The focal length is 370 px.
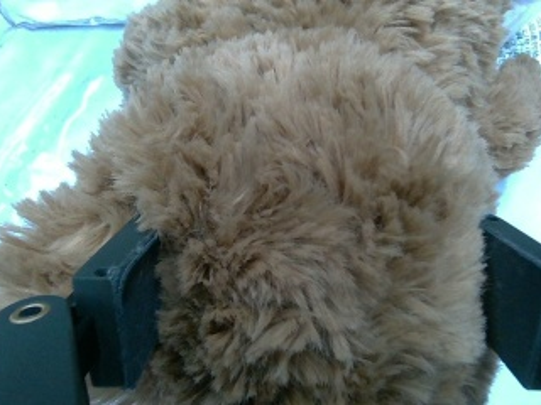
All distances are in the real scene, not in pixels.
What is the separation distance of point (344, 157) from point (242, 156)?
0.067ft

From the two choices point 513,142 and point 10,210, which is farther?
point 10,210

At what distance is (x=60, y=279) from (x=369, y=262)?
2.63 inches

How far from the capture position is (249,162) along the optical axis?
74 mm

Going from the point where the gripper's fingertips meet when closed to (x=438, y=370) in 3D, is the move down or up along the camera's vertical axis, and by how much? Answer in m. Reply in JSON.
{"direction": "down", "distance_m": 0.025}

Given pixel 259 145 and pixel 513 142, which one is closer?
pixel 259 145

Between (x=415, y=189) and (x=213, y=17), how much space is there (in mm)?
92

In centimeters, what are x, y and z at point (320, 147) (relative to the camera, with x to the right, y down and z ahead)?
(1.0, -1.1, 7.5)

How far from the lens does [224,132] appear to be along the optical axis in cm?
7.6

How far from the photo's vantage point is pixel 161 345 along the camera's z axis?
74 millimetres

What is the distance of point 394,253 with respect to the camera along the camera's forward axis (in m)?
0.07

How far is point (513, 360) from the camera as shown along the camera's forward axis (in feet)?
0.23

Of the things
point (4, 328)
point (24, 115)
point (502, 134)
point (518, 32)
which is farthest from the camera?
point (24, 115)

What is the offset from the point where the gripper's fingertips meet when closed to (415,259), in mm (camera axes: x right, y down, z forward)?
(16, 4, -42)

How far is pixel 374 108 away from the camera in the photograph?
7.8cm

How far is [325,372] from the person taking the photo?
0.07m

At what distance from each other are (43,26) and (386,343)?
403 mm

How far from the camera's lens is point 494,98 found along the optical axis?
0.13m

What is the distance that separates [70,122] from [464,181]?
27.2 cm

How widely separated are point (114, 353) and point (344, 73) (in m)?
0.07

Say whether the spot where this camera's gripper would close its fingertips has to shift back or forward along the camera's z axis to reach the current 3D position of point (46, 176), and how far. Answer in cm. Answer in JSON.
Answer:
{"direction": "forward", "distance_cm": 13.3}

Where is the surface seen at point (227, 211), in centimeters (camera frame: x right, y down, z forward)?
(-0.8, 0.2, 7.2)

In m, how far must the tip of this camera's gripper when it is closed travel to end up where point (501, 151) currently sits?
0.08

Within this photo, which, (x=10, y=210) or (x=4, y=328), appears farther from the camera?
(x=10, y=210)

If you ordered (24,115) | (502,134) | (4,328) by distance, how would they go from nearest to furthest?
(4,328)
(502,134)
(24,115)

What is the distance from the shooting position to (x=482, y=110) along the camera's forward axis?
0.13 metres

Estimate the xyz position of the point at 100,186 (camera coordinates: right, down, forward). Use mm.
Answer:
(-39, -4, 86)
